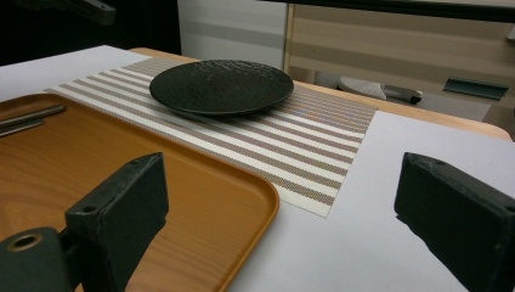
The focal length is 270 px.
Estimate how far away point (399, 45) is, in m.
1.215
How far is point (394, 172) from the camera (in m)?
0.265
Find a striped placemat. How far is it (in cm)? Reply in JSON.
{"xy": [294, 142], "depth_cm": 30.2}
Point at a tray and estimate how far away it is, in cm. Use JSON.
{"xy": [63, 155], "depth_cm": 26.2}
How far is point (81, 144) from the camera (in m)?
0.279
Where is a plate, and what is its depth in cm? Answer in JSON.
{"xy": [215, 88], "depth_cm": 40.3}
